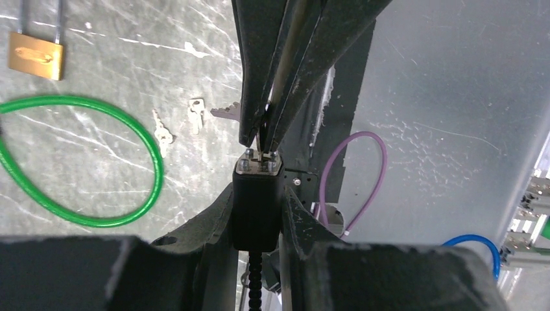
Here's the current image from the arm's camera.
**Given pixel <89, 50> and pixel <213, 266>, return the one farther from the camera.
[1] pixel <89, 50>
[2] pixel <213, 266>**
1

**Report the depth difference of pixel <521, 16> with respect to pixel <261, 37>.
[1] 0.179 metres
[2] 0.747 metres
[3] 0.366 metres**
3

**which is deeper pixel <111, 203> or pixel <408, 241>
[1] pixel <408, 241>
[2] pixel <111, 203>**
1

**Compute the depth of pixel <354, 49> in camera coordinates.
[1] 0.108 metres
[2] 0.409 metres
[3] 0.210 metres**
2

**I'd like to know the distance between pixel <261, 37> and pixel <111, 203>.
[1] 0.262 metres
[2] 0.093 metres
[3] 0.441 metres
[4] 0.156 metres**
3

